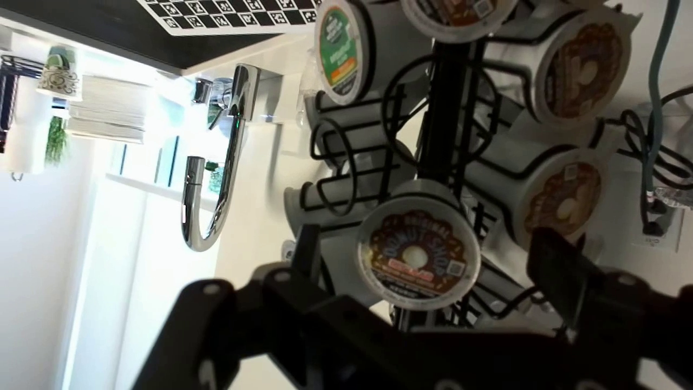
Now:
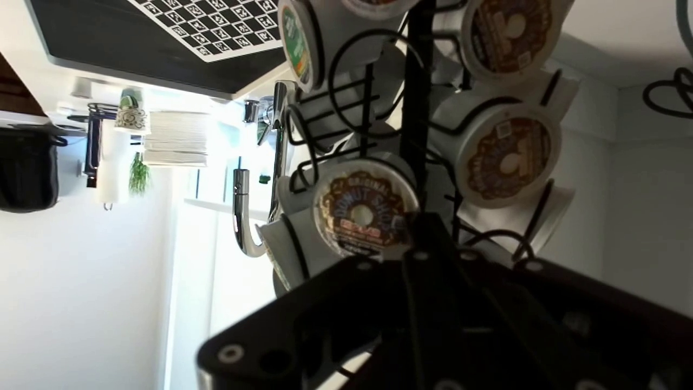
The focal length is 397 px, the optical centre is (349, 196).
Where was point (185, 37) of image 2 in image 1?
[152, 3]
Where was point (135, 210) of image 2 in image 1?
[48, 182]
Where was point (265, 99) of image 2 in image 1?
[220, 80]
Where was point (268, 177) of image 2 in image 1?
[216, 165]
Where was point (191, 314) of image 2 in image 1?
[105, 300]
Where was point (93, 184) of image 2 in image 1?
[1, 149]
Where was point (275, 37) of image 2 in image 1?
[260, 22]
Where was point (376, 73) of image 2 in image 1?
[409, 92]
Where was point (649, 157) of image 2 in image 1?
hidden
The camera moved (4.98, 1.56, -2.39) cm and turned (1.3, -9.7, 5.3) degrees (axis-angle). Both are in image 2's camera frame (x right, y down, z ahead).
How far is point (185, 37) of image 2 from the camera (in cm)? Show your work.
Same point in image 1: (152, 3)
Lens distortion: small
Corrected for the turn = (152, 3) rotated by (-1.3, 9.7, -5.3) degrees = (217, 41)
Parallax in x = 217 - 185 = 32 px
Pixels from centre = 217 - 349 = -132 px
Depth = (focal length * move right - pixels from centre * move ahead) / parallax = (397 * 4.98 - (-132) * (-2.39)) / 32 = (1977.06 - 315.48) / 32 = 1661.58 / 32 = 51.9 cm
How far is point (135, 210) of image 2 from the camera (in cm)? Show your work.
Same point in image 1: (48, 182)
Lens distortion: small
Corrected for the turn = (48, 182) rotated by (-1.3, 9.7, -5.3) degrees = (143, 214)
Parallax in x = 143 - 135 = 8 px, too small to triangulate
Estimated depth ~ 267.9 cm
